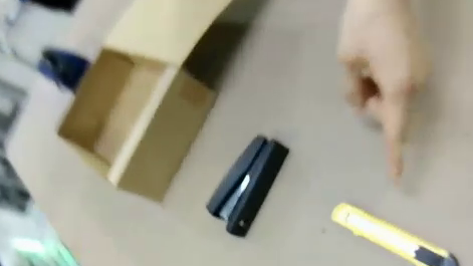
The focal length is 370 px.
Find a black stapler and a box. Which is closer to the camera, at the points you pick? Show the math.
Black stapler: pixel (237, 200), depth ≈ 42.1 cm
Box: pixel (135, 77), depth ≈ 65.9 cm
Compare the depths: 42.1 < 65.9
Closer to the camera: black stapler
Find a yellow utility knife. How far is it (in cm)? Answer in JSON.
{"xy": [438, 263], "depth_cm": 29.6}
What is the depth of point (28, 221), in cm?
92.0
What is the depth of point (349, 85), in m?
0.32
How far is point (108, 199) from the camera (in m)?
0.60
